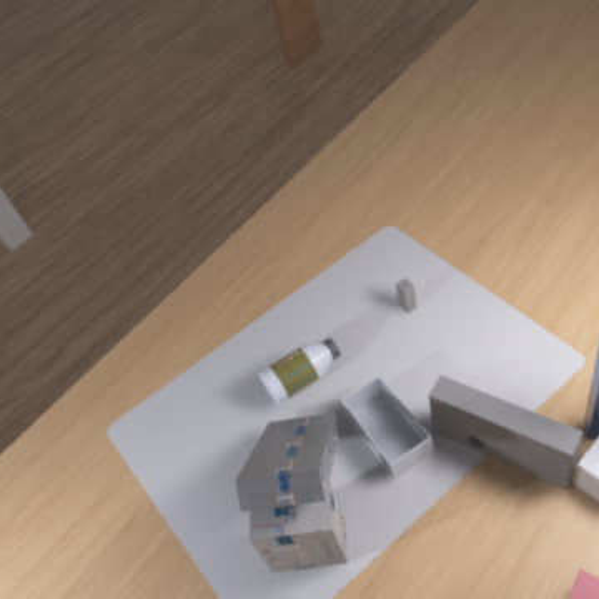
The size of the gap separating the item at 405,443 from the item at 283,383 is 2.4 in.
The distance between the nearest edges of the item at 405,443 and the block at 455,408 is 0.7 in.
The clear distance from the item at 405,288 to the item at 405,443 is 5.3 in.
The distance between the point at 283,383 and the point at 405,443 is 7.0 in.
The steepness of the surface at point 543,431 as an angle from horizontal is 1 deg.
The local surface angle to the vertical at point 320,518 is 90 deg.
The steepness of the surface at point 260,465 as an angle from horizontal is 43 deg.
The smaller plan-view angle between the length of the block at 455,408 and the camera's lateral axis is 34 deg.
